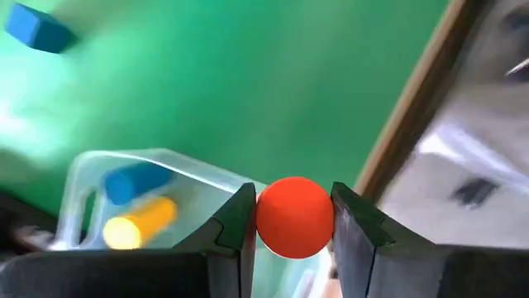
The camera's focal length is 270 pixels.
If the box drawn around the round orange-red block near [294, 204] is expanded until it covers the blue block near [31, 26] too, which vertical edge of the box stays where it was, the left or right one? right
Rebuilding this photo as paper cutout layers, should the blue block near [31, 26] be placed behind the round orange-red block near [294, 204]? yes
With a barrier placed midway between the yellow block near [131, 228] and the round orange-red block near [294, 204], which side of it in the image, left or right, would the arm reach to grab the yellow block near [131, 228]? left
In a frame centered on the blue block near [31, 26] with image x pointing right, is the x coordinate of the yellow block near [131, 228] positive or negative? positive
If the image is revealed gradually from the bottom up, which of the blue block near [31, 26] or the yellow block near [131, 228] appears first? the yellow block
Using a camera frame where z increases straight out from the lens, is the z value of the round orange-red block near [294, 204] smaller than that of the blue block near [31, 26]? yes
